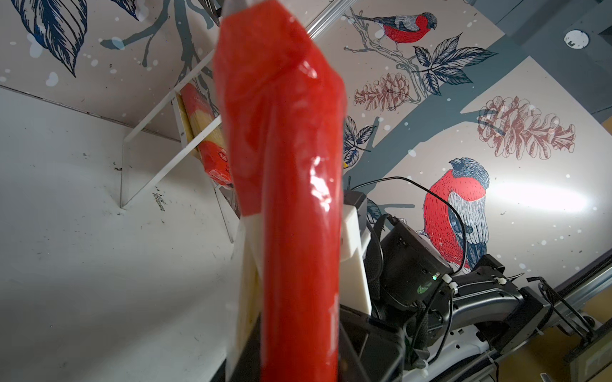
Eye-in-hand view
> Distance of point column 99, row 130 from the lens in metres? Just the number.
0.481
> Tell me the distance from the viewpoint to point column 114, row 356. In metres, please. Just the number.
0.277
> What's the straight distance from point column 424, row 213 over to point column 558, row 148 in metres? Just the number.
0.373
